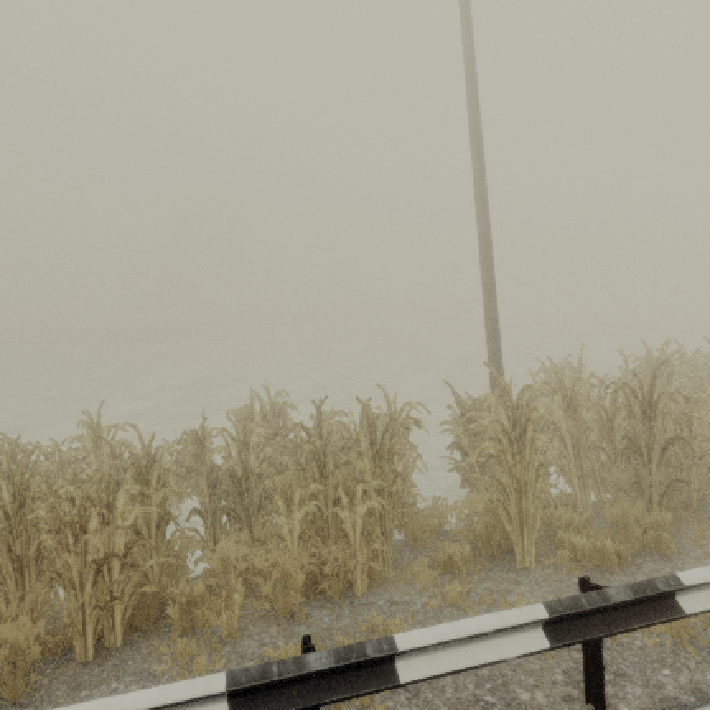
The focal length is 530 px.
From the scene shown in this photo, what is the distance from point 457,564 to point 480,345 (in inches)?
1118

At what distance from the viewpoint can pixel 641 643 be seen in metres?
4.64

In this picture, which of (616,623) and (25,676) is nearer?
(616,623)

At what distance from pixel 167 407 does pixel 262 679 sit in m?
17.8

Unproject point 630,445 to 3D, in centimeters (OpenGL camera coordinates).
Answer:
(360, -117, -720)

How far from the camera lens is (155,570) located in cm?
558

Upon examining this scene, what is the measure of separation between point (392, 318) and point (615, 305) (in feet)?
85.7

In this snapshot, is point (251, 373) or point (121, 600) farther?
point (251, 373)

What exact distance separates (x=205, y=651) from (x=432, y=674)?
8.07ft

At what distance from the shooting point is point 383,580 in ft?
19.0

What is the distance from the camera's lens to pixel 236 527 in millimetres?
6578

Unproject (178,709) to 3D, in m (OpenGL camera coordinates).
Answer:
(-0.98, -1.94, -2.98)

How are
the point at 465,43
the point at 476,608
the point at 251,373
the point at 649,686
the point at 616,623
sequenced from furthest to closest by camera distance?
1. the point at 251,373
2. the point at 465,43
3. the point at 476,608
4. the point at 649,686
5. the point at 616,623

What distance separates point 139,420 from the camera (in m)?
17.4

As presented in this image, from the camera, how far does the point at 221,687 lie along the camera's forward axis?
2960 mm

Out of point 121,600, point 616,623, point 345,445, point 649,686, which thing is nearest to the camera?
point 616,623

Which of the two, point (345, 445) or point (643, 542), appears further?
point (345, 445)

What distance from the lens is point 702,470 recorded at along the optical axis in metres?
8.46

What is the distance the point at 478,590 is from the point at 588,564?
125cm

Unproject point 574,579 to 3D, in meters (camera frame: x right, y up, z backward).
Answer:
(2.22, -2.27, -5.65)
